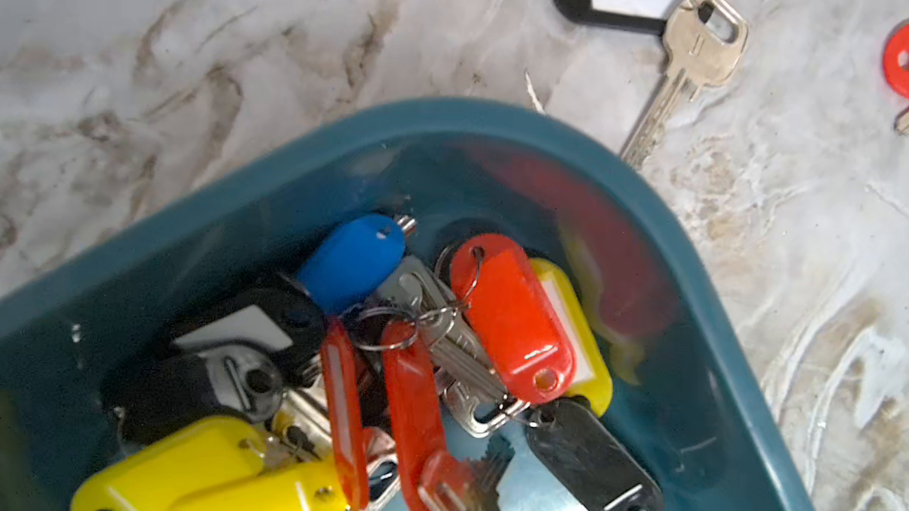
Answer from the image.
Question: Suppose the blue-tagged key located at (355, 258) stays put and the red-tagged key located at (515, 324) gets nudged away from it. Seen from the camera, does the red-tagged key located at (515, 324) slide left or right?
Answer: right

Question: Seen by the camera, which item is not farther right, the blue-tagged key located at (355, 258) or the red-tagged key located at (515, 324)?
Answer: the blue-tagged key

